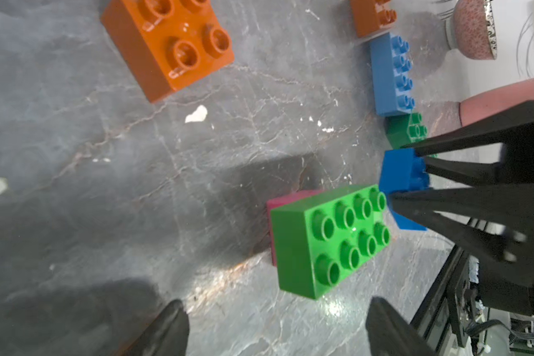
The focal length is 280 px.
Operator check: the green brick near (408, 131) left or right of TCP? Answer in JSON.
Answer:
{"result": "right"}
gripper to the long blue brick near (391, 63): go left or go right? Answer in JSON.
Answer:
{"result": "right"}
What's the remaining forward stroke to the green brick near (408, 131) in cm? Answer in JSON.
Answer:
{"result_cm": 16.4}
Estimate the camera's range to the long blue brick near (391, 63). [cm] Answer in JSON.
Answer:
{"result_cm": 23.5}
